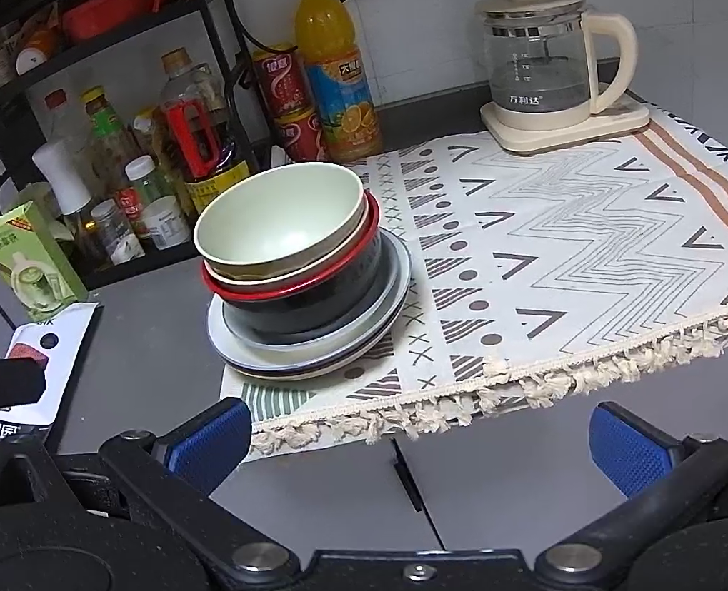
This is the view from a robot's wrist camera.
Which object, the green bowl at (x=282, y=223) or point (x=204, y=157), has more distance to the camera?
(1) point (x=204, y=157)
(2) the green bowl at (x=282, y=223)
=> (1)
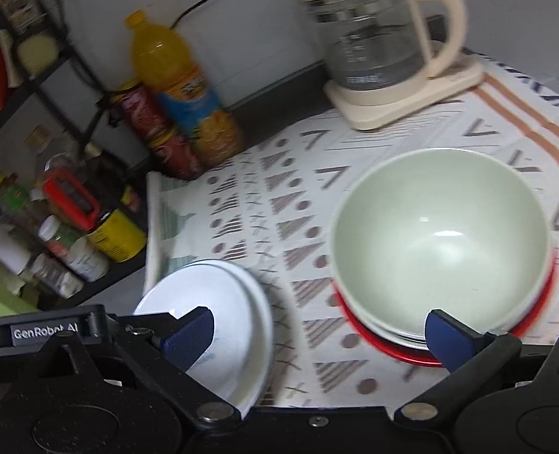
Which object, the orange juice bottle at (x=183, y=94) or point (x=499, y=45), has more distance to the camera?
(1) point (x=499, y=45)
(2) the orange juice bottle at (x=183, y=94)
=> (1)
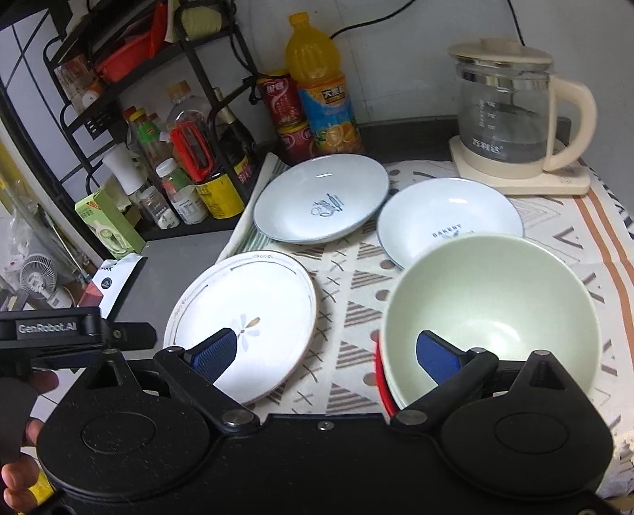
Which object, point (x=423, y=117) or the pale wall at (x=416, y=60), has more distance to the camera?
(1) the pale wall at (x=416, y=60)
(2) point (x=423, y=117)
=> (2)
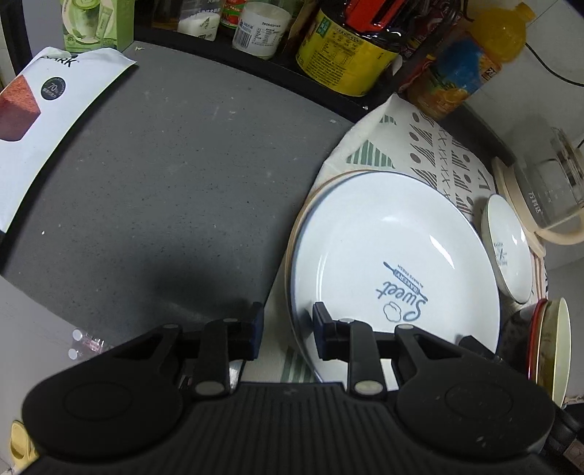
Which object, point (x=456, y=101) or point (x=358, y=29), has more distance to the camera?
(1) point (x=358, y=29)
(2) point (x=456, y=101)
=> (2)
